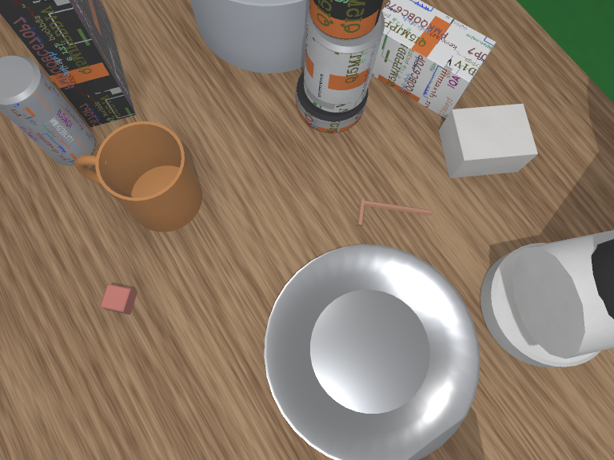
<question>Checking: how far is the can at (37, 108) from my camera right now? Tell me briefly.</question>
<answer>42.9 cm or so.</answer>
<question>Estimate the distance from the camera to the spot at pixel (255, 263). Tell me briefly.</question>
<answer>Close to 50.8 cm.</answer>
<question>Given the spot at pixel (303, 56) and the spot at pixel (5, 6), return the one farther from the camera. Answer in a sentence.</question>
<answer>The more distant is the spot at pixel (303, 56).</answer>
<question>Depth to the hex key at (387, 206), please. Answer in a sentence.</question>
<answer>It's about 52.9 cm away.</answer>
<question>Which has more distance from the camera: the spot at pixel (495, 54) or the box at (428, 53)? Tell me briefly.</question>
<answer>The spot at pixel (495, 54), I'd say.</answer>
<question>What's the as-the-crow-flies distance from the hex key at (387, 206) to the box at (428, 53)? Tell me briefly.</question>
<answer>Somewhere around 17.4 cm.</answer>
